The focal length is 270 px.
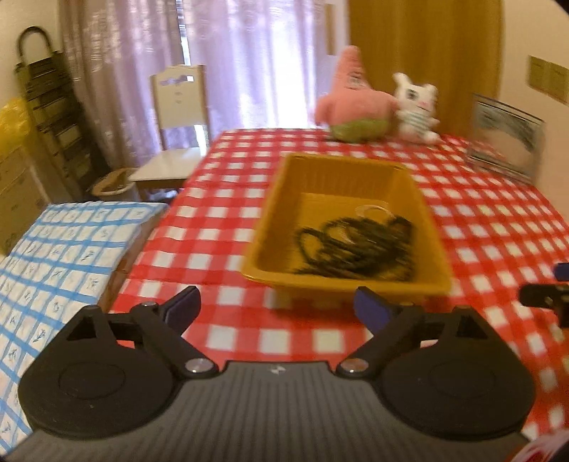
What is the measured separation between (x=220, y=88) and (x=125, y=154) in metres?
0.953

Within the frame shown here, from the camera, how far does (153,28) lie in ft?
3.745

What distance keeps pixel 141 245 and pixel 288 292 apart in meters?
0.751

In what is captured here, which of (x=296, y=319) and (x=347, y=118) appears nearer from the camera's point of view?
(x=296, y=319)

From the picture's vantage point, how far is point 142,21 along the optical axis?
110.3 cm

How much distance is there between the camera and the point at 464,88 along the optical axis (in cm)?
55.6

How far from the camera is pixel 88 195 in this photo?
1602mm

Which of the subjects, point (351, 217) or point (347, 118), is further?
point (347, 118)

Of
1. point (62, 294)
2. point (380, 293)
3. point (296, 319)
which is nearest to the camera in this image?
point (380, 293)

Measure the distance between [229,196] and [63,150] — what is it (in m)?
1.842

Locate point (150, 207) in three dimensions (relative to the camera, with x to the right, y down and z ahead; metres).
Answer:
(-0.495, -0.071, 0.950)

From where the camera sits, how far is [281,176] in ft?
1.221

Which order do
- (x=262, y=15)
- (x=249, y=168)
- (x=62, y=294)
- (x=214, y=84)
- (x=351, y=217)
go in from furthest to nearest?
(x=214, y=84) > (x=262, y=15) > (x=62, y=294) > (x=249, y=168) > (x=351, y=217)

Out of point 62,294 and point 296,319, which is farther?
point 62,294

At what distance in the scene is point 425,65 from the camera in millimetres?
543

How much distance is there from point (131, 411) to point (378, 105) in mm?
661

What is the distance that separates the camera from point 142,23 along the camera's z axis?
3.653 feet

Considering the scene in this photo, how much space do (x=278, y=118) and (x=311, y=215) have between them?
1272 millimetres

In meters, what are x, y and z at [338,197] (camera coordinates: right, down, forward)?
(0.103, -0.047, 0.438)

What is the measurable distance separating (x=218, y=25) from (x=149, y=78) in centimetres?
53.1

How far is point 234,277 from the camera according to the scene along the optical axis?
1.040ft

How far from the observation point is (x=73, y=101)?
1.433 metres

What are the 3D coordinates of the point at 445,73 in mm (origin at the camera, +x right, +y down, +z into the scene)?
(473, -426, 543)
